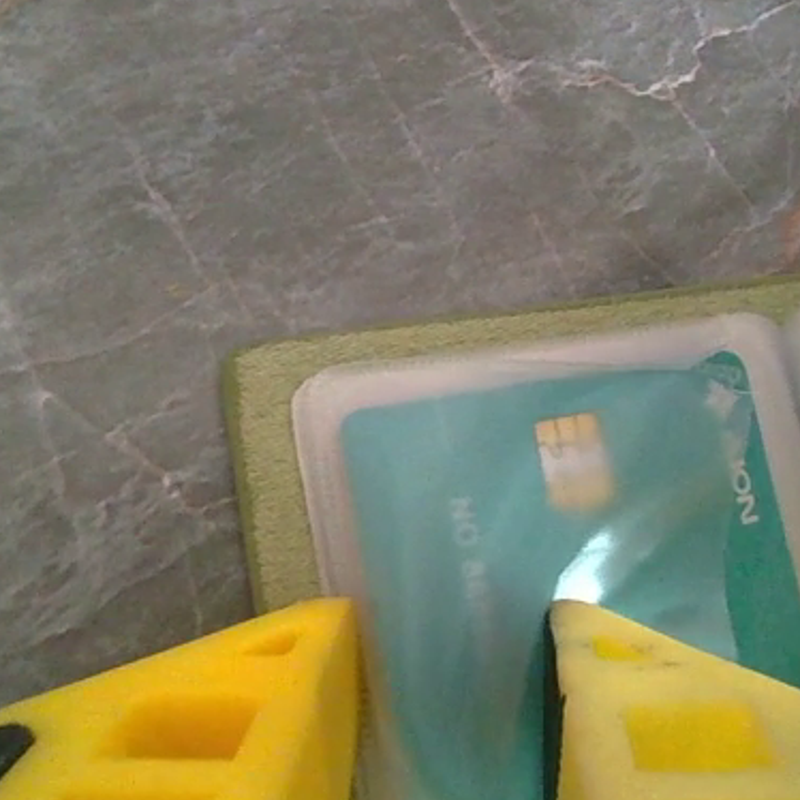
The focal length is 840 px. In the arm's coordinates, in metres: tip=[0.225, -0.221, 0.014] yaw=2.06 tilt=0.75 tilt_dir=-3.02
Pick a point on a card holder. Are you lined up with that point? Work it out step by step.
Card holder: pixel (262, 471)
Spot straight below the gripper: (443, 657)
Offset right in the image ≈ -0.020 m
Offset up in the image ≈ 0.021 m
Image right, in the arm's axes = (cos(yaw), sin(yaw)) = (cos(2.06), sin(2.06)) = (-0.470, 0.883)
Image up, in the arm's axes = (-sin(yaw), cos(yaw)) = (-0.883, -0.470)
Move = offset right * image right + offset up * image up = -0.020 * (-0.470, 0.883) + 0.021 * (-0.883, -0.470) = (-0.009, -0.028) m
Target = tip + move = (0.225, -0.221) + (-0.009, -0.028) = (0.216, -0.249) m
Length of the move = sqrt((-0.009)^2 + (-0.028)^2) = 0.029 m
Lined up (within 0.02 m)? 0.029 >= 0.02, so no
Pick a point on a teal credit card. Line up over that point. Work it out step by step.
Teal credit card: pixel (612, 516)
Spot straight below the gripper: (443, 657)
Offset right in the image ≈ 0.021 m
Offset up in the image ≈ 0.016 m
Image right, in the arm's axes = (cos(yaw), sin(yaw)) = (cos(2.06), sin(2.06)) = (-0.470, 0.883)
Image up, in the arm's axes = (-sin(yaw), cos(yaw)) = (-0.883, -0.470)
Move = offset right * image right + offset up * image up = 0.021 * (-0.470, 0.883) + 0.016 * (-0.883, -0.470) = (-0.024, 0.011) m
Target = tip + move = (0.225, -0.221) + (-0.024, 0.011) = (0.201, -0.210) m
Length of the move = sqrt((-0.024)^2 + 0.011^2) = 0.026 m
Lined up already (within 0.02 m)? 0.026 >= 0.02, so no
